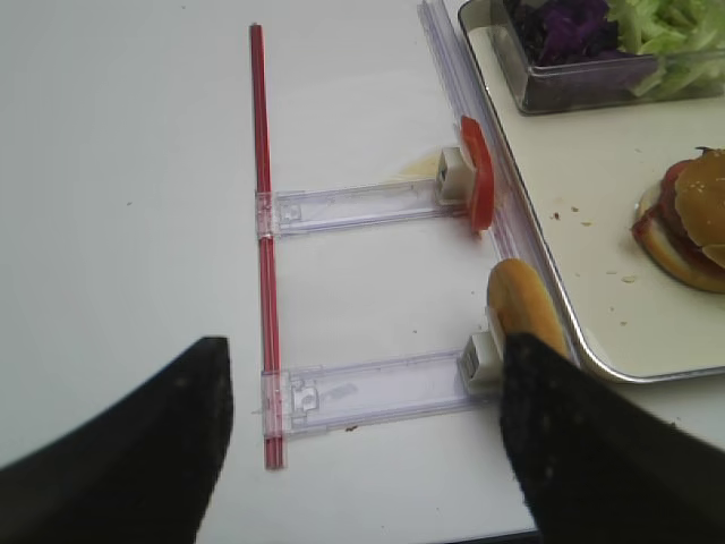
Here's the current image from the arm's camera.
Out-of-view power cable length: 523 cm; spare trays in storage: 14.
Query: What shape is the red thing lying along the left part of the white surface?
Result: It is a long, thin, straight strip.
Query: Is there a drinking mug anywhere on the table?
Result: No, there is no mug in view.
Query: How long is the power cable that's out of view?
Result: 523 cm
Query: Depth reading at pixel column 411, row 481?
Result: Roughly 29.2 cm
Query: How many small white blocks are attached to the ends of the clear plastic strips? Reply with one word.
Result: Two
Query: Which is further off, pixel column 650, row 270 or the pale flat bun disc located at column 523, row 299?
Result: Pixel column 650, row 270
